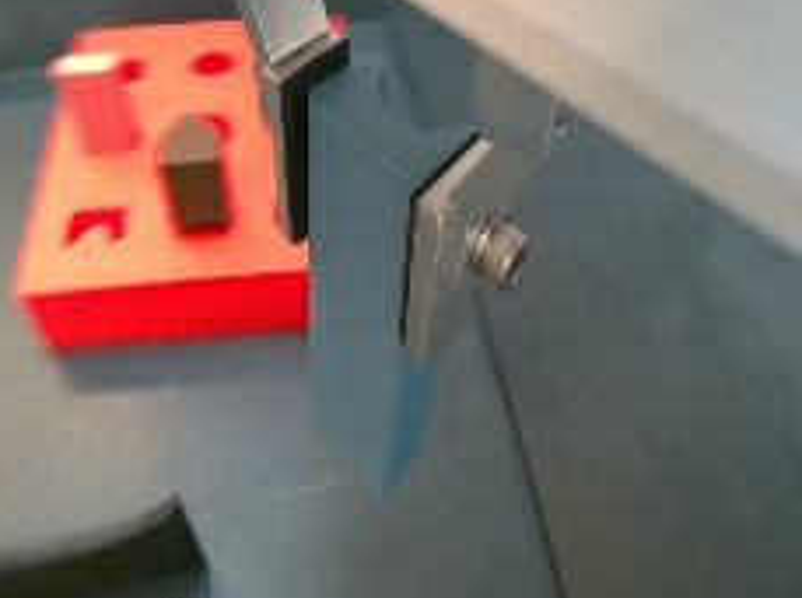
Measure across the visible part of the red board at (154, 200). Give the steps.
True span ≈ 23.1 cm
Endpoints: (140, 30), (166, 336)
Span in the image = √((166 − 140)² + (336 − 30)²) = 307 px
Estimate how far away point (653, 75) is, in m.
0.065
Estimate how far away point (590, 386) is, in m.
0.331
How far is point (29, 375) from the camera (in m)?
0.390
